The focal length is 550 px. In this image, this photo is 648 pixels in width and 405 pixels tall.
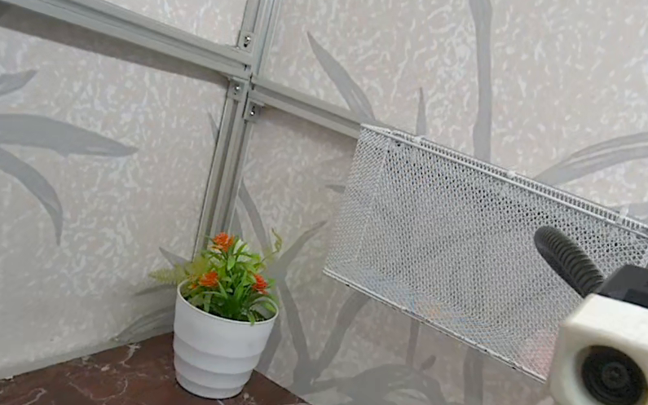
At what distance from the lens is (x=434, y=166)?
69.0cm

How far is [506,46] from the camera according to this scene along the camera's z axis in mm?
695

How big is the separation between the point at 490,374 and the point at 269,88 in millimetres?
491

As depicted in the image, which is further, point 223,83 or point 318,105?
point 223,83

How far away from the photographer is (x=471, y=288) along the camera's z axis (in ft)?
2.142

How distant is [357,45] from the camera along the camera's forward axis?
2.613 feet

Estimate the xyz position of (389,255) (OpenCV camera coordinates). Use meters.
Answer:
(0.089, 0.068, 0.716)

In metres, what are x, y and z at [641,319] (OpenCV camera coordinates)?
(0.089, 0.030, 0.142)

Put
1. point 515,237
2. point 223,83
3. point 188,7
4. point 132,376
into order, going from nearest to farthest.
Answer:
point 515,237
point 132,376
point 188,7
point 223,83

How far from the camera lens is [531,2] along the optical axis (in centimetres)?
68.1

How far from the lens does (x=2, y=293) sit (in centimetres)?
66.9

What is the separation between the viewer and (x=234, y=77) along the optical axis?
32.96 inches

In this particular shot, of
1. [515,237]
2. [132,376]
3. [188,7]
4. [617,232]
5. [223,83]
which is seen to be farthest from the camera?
[223,83]

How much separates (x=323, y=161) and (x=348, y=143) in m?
0.047

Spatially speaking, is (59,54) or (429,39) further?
(429,39)

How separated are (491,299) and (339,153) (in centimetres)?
30.1

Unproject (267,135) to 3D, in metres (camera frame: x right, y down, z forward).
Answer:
(-0.078, -0.086, 0.871)

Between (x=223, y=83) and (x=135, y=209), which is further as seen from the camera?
(x=223, y=83)

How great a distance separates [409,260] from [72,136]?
1.379ft

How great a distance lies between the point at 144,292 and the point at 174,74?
29.7 cm

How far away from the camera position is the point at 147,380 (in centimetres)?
70.6

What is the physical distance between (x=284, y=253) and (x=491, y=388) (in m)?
0.363

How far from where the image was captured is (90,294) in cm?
76.8
